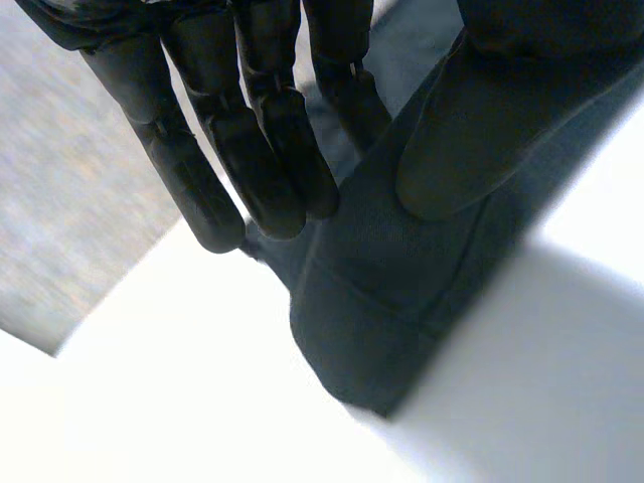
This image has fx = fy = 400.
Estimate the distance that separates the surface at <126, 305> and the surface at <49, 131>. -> 26.4 cm
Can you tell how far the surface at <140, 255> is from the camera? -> Depth: 61.6 cm.
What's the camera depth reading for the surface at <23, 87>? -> Close to 50.6 cm.
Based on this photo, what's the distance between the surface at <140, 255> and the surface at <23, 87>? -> My estimate is 26.6 cm.
